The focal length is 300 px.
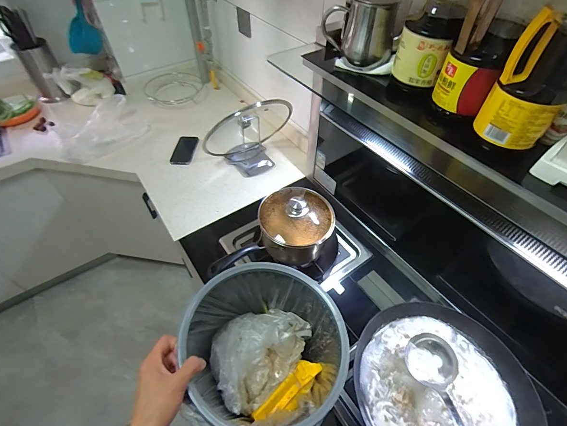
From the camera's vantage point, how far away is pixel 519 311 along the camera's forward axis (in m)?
0.715

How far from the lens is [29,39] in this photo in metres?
1.306

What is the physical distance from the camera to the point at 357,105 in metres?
0.708

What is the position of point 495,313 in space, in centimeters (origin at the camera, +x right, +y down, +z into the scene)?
(52.8, 24.8, 75.1)

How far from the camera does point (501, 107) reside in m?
0.413

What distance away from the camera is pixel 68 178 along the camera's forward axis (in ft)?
4.126

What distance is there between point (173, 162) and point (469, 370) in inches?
42.04

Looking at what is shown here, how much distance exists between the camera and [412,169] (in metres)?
0.705

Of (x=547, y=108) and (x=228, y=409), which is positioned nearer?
(x=547, y=108)

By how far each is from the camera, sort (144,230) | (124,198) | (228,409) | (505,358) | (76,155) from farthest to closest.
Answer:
1. (144,230)
2. (124,198)
3. (76,155)
4. (505,358)
5. (228,409)

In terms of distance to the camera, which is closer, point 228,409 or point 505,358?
point 228,409

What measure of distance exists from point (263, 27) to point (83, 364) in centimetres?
169.7

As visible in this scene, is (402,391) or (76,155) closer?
(402,391)

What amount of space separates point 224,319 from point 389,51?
0.625 metres

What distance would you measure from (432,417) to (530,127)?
51.3cm

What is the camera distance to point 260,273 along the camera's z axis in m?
0.537

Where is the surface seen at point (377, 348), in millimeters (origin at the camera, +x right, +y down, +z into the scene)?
(194, 279, 627)

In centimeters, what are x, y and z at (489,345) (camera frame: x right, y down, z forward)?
(40.0, 25.7, 58.8)

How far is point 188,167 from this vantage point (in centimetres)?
112.1

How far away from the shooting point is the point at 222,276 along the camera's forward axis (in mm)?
502

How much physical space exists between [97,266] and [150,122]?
955 millimetres

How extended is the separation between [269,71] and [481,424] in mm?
1153

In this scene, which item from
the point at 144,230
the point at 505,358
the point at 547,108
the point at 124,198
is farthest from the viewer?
the point at 144,230
